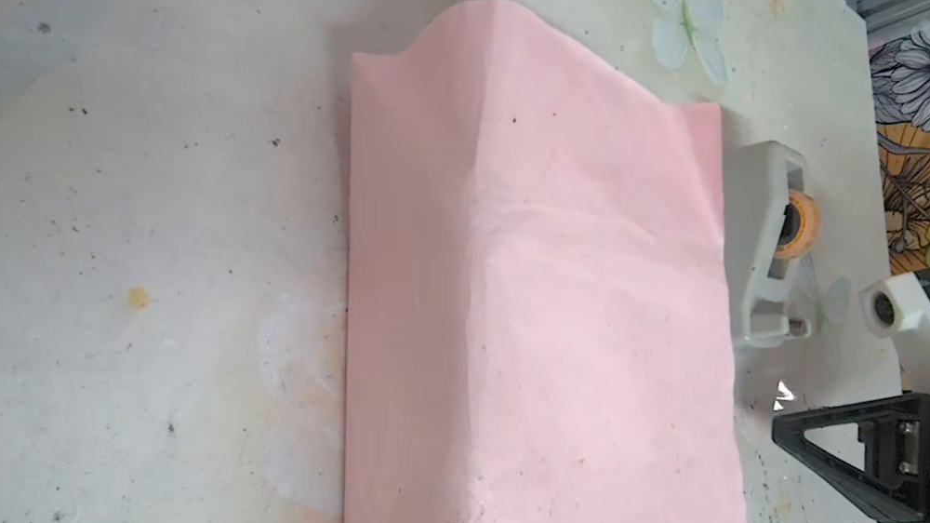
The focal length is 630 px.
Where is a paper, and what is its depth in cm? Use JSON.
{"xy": [537, 382], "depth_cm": 18.9}
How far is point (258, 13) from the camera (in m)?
0.229
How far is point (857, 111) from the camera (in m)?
0.603
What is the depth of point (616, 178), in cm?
22.1
